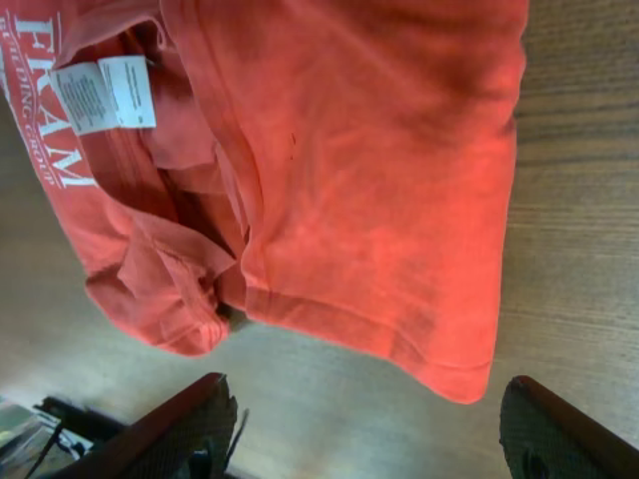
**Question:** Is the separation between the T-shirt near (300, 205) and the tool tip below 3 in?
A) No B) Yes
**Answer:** A)

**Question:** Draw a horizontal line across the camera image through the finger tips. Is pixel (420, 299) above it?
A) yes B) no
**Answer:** A)

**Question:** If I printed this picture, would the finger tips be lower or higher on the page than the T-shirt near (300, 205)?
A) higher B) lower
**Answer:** B)

